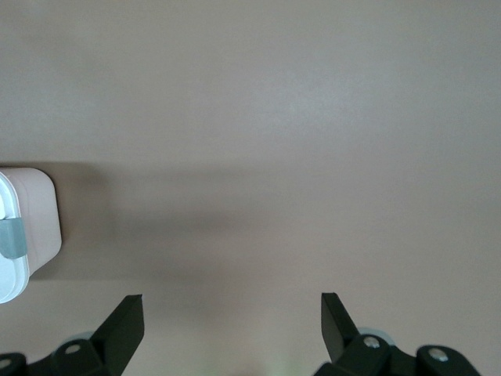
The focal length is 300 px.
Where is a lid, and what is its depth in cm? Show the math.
Pixel: (14, 272)
Endpoints: (14, 190), (14, 297)
Span in the image = 297 − 190 = 107 px
Real span ≈ 17.8 cm
Depth = focal length × real span ÷ span in the image = 300 × 17.8 ÷ 107 = 49.9 cm
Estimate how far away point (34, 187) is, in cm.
54.6
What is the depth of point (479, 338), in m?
0.651
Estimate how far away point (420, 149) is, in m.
0.583
